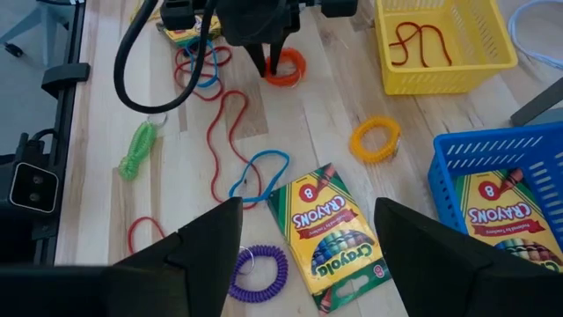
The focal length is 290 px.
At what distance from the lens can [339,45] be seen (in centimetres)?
35.4

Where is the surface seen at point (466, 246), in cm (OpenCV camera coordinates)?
(4.3, 2.0, 6.6)

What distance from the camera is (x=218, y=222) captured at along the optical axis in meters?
0.08

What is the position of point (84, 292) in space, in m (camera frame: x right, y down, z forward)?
(-0.025, 0.017, 0.035)

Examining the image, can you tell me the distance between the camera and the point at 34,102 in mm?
1511

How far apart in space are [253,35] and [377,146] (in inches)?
6.40

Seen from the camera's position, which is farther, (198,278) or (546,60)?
(546,60)

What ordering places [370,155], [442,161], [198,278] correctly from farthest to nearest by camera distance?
[370,155]
[442,161]
[198,278]

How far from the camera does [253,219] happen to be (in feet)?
0.91

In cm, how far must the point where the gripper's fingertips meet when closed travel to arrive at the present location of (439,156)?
16.2

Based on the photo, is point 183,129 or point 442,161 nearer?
point 442,161

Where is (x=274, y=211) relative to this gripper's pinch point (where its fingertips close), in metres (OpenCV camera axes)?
(-0.017, 0.030, 0.161)

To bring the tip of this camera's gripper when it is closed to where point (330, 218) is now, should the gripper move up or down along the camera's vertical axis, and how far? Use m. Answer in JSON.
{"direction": "down", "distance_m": 0.035}

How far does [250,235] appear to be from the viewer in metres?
0.27

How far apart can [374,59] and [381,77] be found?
27 millimetres

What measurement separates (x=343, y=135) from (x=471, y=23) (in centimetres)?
19.3

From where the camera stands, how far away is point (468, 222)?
0.803 ft

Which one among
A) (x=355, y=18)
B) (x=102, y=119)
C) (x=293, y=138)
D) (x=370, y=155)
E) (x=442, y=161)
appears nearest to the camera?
(x=442, y=161)

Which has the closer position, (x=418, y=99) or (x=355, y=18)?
(x=418, y=99)

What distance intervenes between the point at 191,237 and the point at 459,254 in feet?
0.20

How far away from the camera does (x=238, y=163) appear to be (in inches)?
11.92

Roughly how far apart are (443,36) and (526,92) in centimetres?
10.9

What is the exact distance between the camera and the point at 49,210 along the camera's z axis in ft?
0.93

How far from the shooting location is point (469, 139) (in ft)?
0.76

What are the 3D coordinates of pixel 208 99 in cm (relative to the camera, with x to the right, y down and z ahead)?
(-8.7, -7.2, 33.8)

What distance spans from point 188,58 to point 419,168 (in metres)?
0.30

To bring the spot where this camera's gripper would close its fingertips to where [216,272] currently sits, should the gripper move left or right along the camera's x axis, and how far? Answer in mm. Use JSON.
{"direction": "left", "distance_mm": 28}
